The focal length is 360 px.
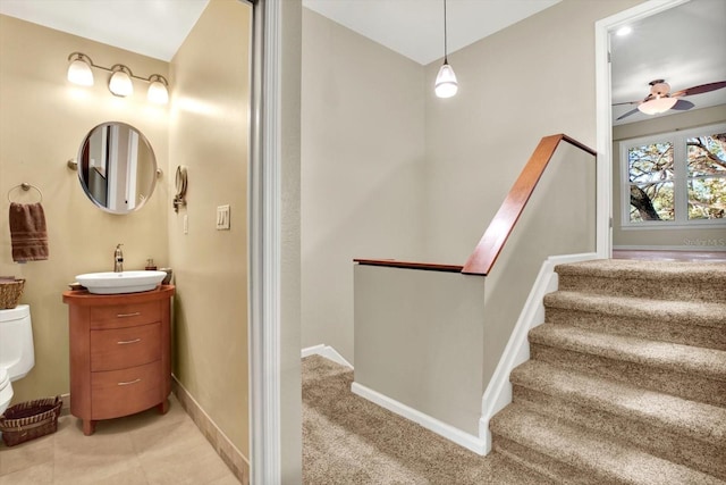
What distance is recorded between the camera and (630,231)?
638 centimetres

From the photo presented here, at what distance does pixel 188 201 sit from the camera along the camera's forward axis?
2217 mm

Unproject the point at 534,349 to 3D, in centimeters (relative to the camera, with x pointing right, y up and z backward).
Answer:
(98, -61, -204)

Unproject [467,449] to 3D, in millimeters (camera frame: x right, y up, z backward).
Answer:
(508, -999, -1721)

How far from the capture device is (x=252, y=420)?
1380mm

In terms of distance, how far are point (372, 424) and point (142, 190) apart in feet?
7.50

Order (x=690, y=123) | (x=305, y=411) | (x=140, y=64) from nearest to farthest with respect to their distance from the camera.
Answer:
(x=305, y=411) → (x=140, y=64) → (x=690, y=123)

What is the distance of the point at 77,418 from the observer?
87.8 inches

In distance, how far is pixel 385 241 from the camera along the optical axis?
140 inches

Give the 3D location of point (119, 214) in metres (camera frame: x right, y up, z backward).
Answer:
(-1.74, 0.20, -2.55)

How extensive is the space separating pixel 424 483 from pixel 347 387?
963 mm

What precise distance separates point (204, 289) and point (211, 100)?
1024 mm

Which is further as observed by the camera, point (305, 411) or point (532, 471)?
point (305, 411)

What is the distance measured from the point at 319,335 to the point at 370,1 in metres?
2.78

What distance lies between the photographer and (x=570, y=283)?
2.32m

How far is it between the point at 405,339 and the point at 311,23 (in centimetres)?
266

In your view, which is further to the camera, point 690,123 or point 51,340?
point 690,123

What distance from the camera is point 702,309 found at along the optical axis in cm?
174

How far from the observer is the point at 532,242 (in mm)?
2141

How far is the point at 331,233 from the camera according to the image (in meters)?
3.10

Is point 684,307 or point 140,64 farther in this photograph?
point 140,64

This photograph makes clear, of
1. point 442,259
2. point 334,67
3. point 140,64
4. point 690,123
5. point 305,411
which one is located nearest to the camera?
point 305,411

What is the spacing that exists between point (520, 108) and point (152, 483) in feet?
12.4
